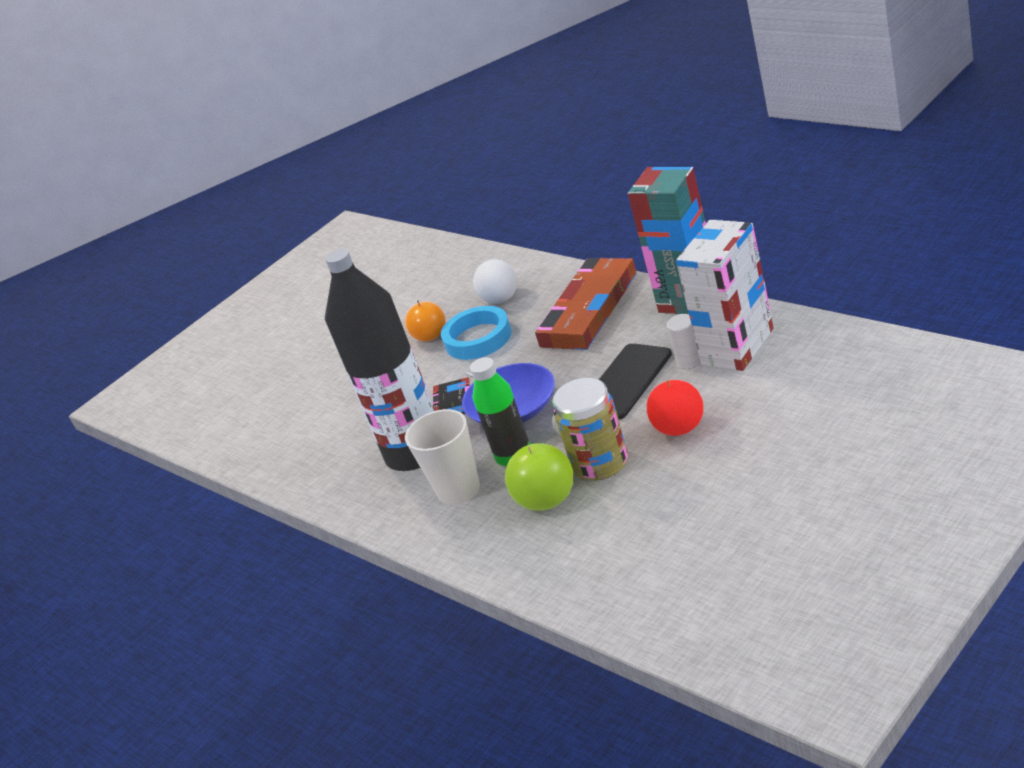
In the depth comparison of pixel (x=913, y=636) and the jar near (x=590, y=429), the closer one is pixel (x=913, y=636).
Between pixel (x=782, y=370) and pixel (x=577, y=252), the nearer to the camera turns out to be pixel (x=782, y=370).
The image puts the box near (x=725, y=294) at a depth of 1.75 m.
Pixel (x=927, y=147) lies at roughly 3.41 m from the camera.
